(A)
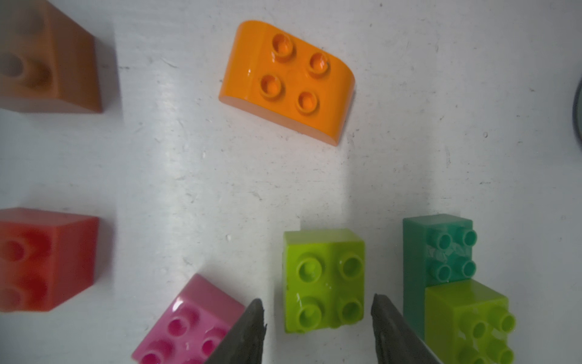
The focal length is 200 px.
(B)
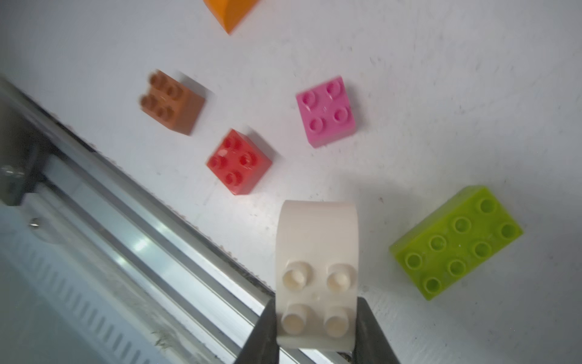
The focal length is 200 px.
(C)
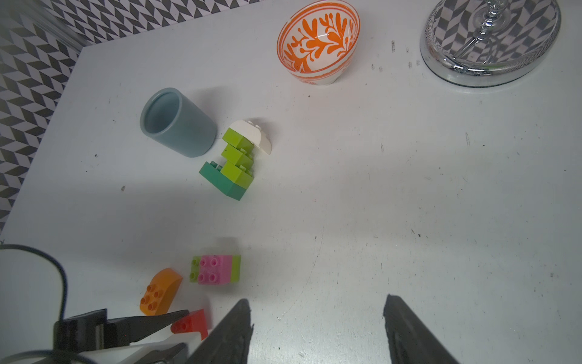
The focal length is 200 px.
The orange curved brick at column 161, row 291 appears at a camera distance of 0.268 metres.
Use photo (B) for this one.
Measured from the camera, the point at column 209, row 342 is 0.163 metres away.
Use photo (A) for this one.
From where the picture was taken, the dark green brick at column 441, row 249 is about 0.108 metres away.
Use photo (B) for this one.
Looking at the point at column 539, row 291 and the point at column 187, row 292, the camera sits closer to the point at column 539, row 291.
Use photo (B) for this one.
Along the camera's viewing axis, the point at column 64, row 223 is 0.192 metres out.
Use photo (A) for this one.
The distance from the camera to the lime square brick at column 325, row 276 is 0.086 metres.
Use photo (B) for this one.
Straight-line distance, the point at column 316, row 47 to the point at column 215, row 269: 0.173 metres.
